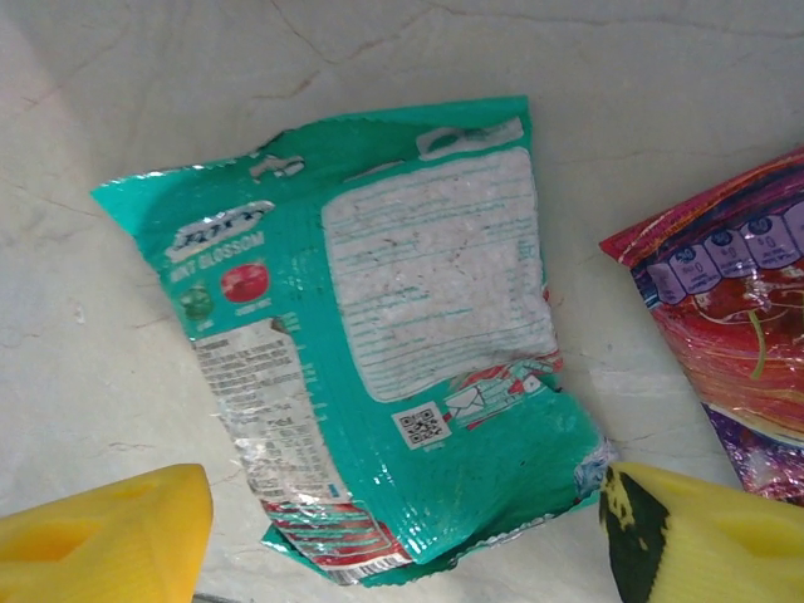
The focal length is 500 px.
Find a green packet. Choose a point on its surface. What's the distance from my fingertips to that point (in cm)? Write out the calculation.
Where the fingertips would meet: pixel (404, 489), depth ≈ 9.3 cm
Green packet: pixel (349, 270), depth ≈ 12.9 cm
Ahead = object depth - fingertip depth = 12.9 - 9.3 = 3.6 cm
Right of the fingertips ≈ -1.4 cm
Down from the fingertips ≈ -4.4 cm
Total distance = √(ahead² + right² + down²) = √(3.6² + (-1.4)² + (-4.4)²) = 5.9 cm
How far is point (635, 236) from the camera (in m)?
0.121
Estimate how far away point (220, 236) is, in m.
0.150
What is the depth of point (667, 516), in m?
0.071
